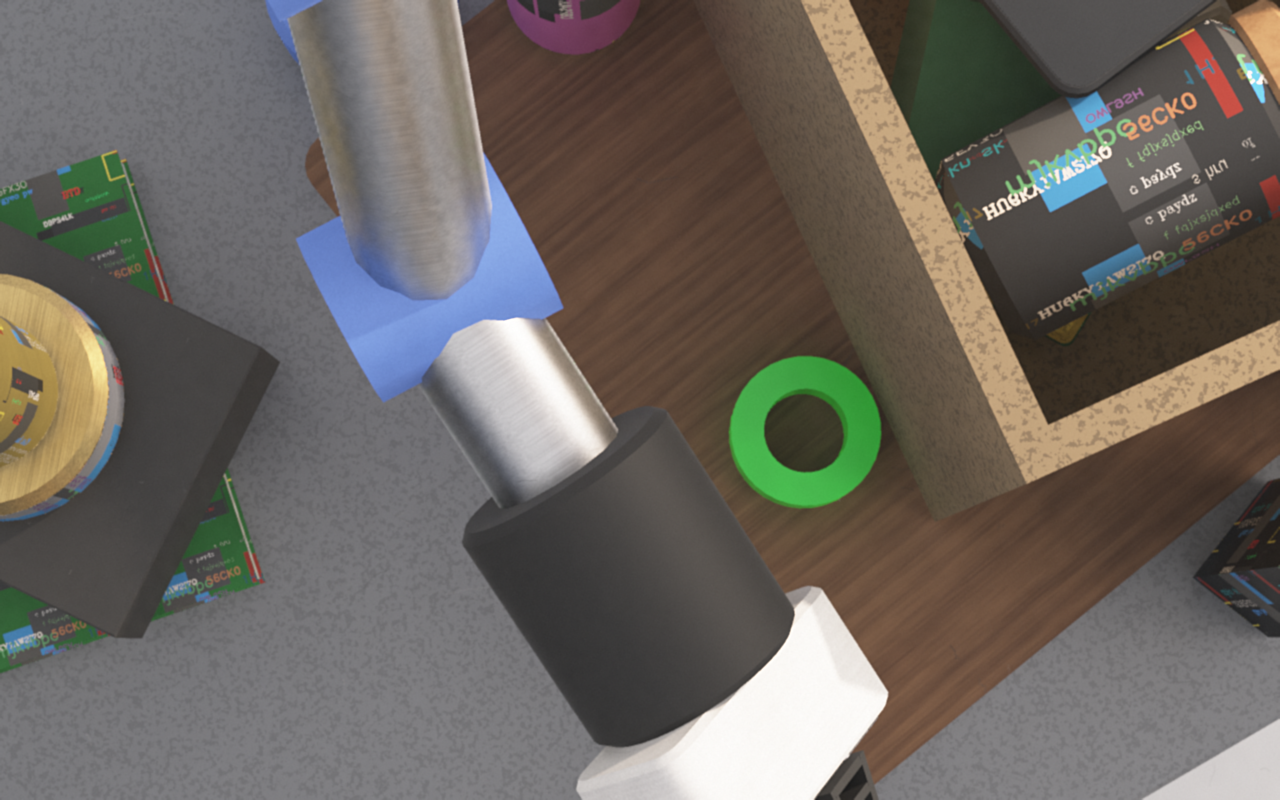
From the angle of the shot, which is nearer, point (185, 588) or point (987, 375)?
point (987, 375)

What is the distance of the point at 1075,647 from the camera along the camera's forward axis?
0.924 metres

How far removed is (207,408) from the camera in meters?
0.867

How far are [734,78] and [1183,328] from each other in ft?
0.652

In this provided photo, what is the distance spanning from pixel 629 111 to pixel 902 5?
0.115 m

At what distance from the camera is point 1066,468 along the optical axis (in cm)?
93.0

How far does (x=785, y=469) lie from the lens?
0.911 metres

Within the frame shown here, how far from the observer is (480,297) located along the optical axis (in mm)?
688

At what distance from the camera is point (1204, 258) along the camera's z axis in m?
0.936

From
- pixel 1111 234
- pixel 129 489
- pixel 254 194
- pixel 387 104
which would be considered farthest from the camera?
pixel 254 194

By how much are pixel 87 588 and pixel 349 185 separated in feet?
0.910

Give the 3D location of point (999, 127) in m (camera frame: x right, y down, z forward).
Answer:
(0.123, -0.093, 0.825)

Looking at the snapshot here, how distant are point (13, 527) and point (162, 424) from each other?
64mm

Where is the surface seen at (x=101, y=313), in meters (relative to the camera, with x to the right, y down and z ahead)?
(-0.194, -0.031, 0.870)

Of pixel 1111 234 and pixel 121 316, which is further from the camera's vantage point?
pixel 121 316

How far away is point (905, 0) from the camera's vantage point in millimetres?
946

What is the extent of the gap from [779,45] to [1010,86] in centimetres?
8.5

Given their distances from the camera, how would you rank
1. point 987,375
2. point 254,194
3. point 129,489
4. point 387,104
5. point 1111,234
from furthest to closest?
point 254,194 → point 129,489 → point 1111,234 → point 987,375 → point 387,104

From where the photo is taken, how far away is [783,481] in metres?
0.910

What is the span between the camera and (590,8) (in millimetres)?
878

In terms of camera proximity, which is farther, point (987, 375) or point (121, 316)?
point (121, 316)

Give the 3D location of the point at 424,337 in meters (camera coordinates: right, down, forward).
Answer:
(-0.062, -0.018, 0.690)

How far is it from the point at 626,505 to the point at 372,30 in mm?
173
